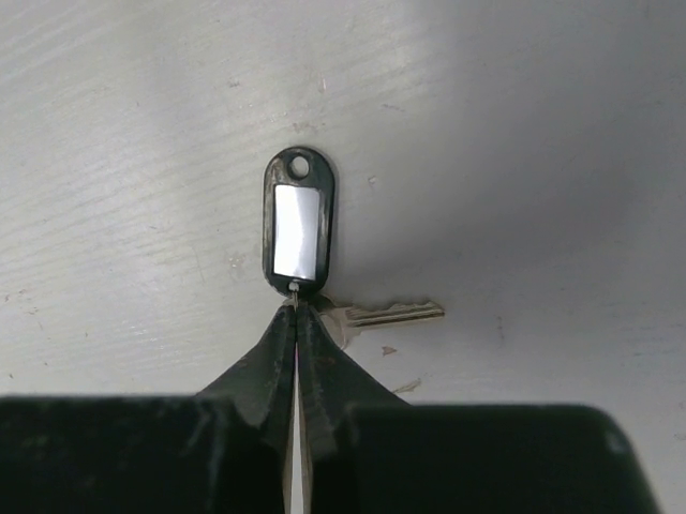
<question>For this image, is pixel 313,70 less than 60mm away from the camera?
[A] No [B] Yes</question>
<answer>A</answer>
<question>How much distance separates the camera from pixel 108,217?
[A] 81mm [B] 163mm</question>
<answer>B</answer>
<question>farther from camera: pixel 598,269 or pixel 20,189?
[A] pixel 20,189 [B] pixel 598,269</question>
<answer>A</answer>
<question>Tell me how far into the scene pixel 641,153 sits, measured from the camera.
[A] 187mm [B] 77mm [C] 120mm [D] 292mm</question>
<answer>C</answer>
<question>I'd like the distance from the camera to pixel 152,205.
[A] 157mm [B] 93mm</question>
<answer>A</answer>
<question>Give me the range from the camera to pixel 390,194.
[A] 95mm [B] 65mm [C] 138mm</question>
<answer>C</answer>
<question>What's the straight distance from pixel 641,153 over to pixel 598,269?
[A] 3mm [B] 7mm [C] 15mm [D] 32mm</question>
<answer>D</answer>
